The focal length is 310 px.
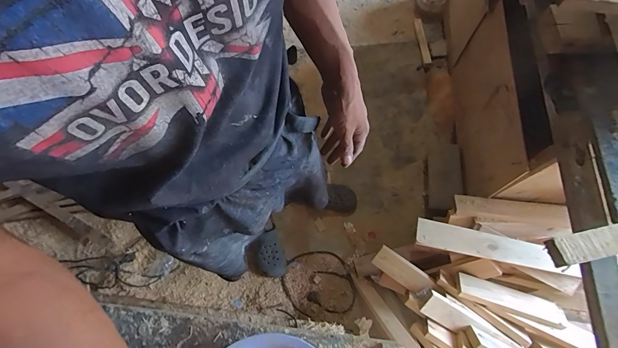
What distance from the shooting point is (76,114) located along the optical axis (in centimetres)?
17.3

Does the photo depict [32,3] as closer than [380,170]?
Yes

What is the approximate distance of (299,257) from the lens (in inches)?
50.72

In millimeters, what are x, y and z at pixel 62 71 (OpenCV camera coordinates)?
(-118, -49, 150)

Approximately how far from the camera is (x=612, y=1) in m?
0.55

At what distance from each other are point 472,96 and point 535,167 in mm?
524

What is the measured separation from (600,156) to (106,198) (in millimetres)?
775

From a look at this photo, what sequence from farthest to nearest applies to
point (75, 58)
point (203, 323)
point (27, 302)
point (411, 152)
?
1. point (411, 152)
2. point (203, 323)
3. point (27, 302)
4. point (75, 58)

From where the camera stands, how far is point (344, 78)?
1.491 ft

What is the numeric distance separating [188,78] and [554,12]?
766 mm

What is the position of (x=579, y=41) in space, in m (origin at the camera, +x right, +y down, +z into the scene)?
(0.543, -0.266, 0.629)

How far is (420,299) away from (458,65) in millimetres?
985

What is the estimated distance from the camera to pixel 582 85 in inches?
24.63

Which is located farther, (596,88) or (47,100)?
(596,88)

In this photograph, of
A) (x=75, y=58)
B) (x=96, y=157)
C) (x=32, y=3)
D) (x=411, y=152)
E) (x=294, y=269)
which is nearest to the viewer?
(x=32, y=3)

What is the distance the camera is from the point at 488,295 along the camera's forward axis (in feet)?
3.27

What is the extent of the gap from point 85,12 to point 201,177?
18.9 cm

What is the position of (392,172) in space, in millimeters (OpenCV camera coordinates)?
(366, -6, 1379)

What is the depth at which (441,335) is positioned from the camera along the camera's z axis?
0.96 metres

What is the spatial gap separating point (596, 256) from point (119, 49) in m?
0.65

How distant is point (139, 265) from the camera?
130.1 centimetres

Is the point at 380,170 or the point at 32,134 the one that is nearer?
the point at 32,134

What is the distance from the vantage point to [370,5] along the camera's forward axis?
1.82 m
